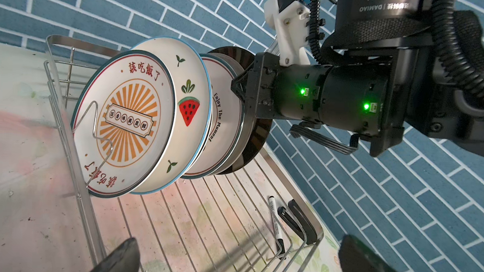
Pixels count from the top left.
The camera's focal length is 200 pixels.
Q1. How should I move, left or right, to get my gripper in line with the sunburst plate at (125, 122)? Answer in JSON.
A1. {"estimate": "left"}

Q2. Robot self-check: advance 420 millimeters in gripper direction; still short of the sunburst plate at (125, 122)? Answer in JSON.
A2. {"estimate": false}

